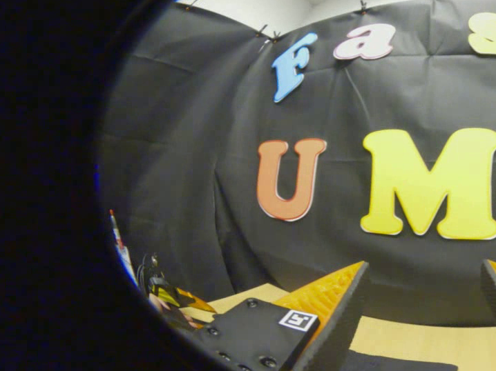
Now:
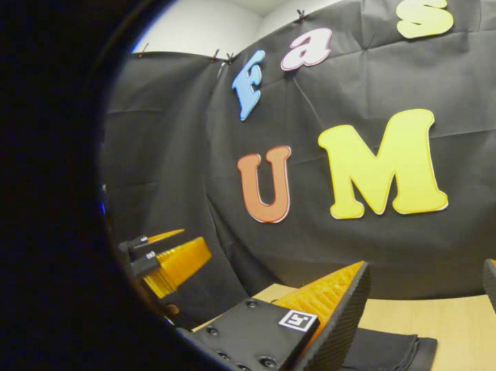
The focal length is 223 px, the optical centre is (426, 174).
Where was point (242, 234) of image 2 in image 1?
[245, 224]
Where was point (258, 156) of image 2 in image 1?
[285, 144]
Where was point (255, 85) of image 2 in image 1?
[299, 68]
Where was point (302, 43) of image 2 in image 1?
[360, 34]
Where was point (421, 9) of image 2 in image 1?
[494, 26]
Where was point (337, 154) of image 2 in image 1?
[383, 160]
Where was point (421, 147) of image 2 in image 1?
[482, 170]
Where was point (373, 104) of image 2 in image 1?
[435, 114]
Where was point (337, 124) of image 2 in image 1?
[390, 127]
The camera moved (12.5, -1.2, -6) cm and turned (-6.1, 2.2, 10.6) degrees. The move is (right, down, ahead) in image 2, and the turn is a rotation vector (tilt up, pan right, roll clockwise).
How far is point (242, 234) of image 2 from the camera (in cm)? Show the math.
In image 1: (245, 224)
Lens distortion: too large to triangulate
Depth by eye ~ 68.8 cm
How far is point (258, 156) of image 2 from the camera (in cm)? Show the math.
In image 1: (285, 144)
Lens distortion: too large to triangulate
Depth by eye ~ 69.1 cm
